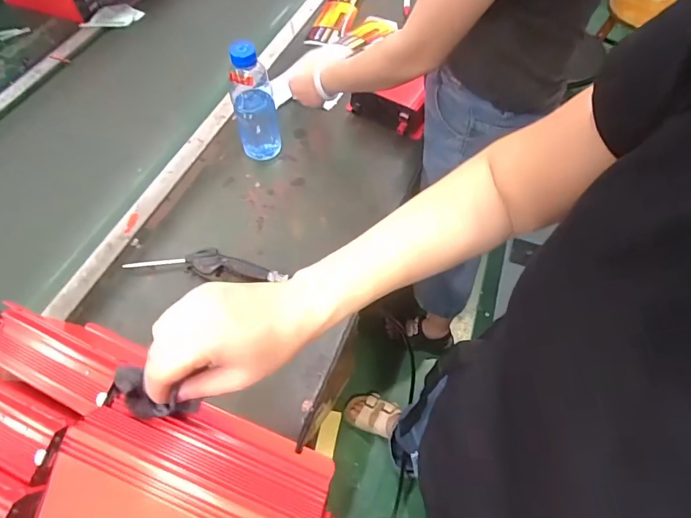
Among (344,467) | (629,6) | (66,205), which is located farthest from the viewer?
(629,6)

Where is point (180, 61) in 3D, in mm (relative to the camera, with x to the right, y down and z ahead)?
(-419, -500, 1075)

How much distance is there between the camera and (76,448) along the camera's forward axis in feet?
0.872

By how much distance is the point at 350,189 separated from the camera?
79.2 centimetres

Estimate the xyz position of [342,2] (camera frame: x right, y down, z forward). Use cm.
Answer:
(-0.6, -62.2, 102.8)

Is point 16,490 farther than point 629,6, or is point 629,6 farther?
point 629,6

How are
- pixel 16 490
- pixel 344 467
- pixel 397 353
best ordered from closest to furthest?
pixel 16 490, pixel 344 467, pixel 397 353

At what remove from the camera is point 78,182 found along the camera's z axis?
998mm

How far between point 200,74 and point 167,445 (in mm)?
1071

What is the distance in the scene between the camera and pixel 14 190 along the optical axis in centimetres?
91.0

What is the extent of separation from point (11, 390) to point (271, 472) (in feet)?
1.100

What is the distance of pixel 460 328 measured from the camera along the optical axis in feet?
4.599

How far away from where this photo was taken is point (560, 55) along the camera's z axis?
0.581 m

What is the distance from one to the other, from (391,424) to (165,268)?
0.795 meters

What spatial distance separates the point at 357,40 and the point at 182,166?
482 millimetres

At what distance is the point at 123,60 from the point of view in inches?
38.93

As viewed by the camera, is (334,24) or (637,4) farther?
(637,4)

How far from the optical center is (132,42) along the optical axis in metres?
0.982

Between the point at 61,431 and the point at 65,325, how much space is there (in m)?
0.199

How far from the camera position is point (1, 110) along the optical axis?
81.7 centimetres

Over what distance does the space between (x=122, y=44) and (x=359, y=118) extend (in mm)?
589

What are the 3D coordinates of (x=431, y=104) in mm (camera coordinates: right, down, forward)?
(150, -270, 741)

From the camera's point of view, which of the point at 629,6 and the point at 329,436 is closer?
the point at 329,436
